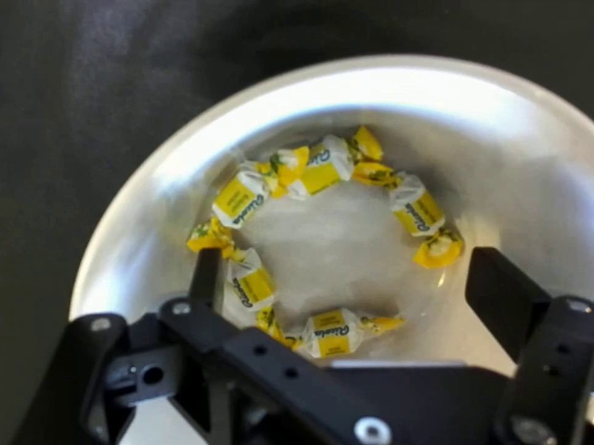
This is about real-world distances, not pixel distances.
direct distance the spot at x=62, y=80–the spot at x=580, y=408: 18.1 centimeters
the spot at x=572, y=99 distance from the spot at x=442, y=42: 5.9 centimeters
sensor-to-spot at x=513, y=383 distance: 8.2 centimeters
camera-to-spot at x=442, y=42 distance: 17.5 centimeters
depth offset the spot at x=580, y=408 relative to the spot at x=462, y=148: -7.8 centimeters
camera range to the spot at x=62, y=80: 16.5 centimeters
